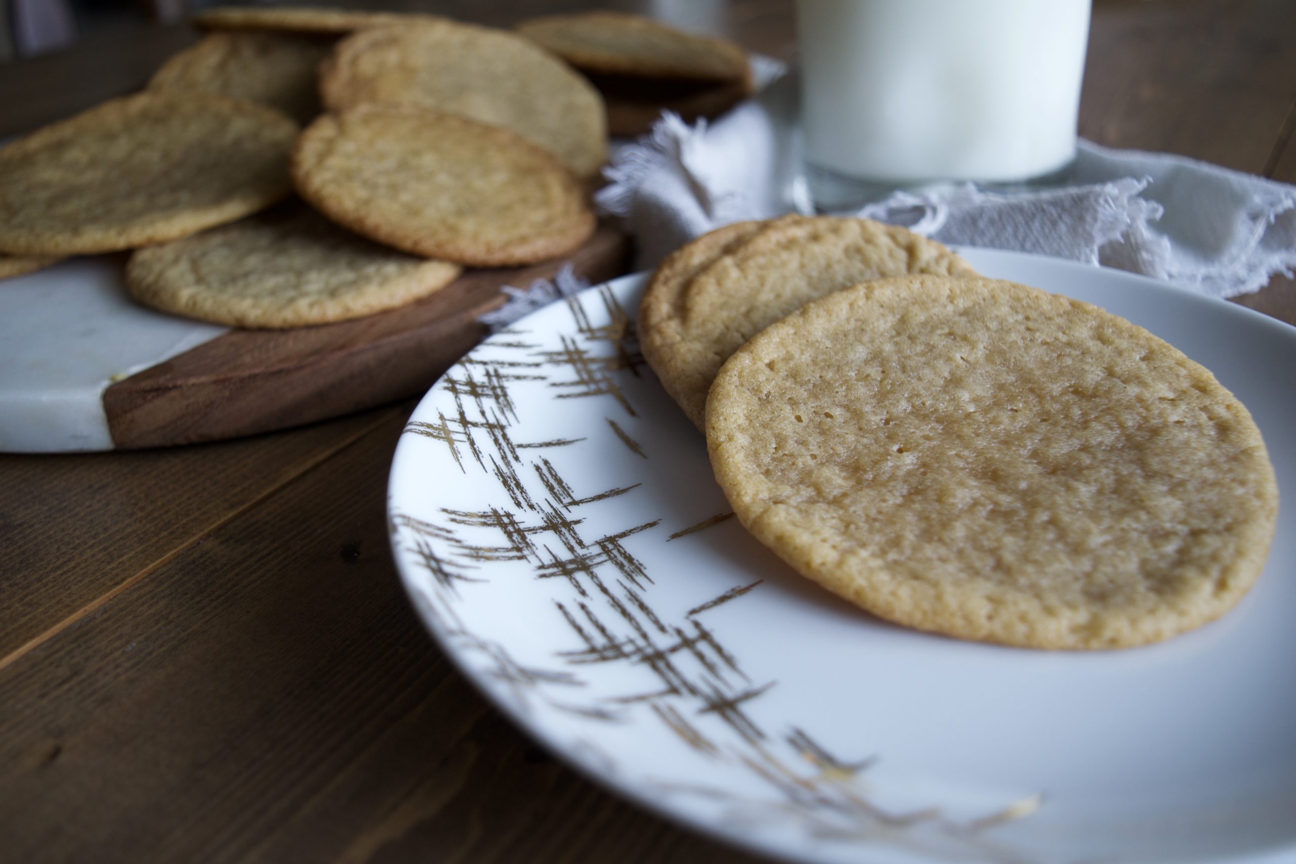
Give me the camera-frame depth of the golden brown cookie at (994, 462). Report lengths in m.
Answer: 0.186 metres
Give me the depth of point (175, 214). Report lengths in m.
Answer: 0.259 metres
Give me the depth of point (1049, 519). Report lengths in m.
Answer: 0.177 metres
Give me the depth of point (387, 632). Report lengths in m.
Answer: 0.185 metres
